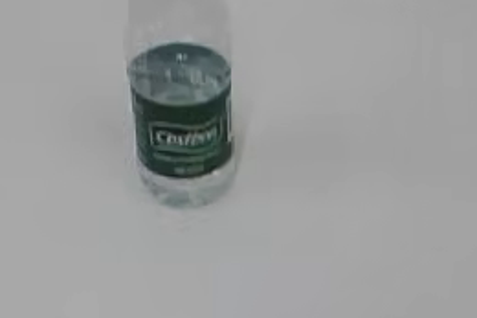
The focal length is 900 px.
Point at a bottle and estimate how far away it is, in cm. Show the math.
Pixel: (177, 17)
Edges: (128, 60), (230, 54)
Apparent span = √((230 − 128)² + (60 − 54)²) = 102 px
Physical span ≈ 5.5 cm
Distance = focal length × physical span / apparent span = 900 × 5.5 / 102 = 48.5 cm
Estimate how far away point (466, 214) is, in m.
0.532
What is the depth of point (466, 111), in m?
0.599
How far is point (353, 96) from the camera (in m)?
0.614
